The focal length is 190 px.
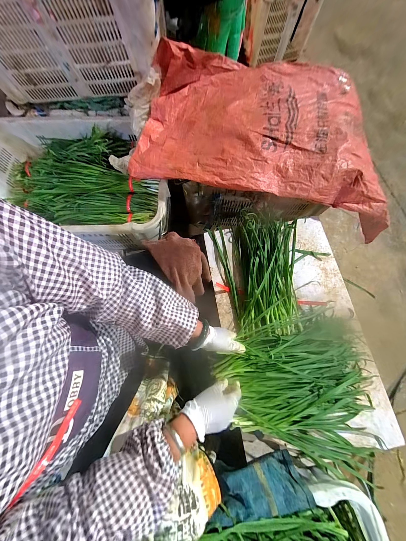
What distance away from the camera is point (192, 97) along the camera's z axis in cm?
70.6

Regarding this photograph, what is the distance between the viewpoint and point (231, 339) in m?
0.45

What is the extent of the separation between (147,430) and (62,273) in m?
0.30

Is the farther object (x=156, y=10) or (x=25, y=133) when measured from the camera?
(x=25, y=133)

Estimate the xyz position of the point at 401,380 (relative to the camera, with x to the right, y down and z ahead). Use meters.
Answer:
(0.860, 0.479, 0.817)

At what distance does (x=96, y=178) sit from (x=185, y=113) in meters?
0.39

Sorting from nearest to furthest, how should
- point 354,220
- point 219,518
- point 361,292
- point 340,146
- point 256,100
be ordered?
point 219,518, point 340,146, point 256,100, point 361,292, point 354,220

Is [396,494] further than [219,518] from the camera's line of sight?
Yes

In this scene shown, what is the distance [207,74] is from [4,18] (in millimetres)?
584

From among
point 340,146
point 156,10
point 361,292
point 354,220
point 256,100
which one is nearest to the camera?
point 156,10

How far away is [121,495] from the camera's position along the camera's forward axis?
271 mm

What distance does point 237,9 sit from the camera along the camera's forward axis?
817mm

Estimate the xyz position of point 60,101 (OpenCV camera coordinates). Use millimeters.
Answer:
(-530, -628, 700)

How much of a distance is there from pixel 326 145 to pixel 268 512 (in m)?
0.97

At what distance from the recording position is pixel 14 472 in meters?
0.18

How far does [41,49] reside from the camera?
21.27 inches

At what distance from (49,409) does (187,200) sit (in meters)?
0.74

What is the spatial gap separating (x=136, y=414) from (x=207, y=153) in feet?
2.45

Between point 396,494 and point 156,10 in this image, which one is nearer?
point 156,10

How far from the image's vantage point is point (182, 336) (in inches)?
15.66

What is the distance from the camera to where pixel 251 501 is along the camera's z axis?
1.333 feet

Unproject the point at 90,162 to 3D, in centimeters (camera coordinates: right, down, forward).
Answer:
(-42.2, -40.5, 70.4)

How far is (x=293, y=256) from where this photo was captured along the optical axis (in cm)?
62.6
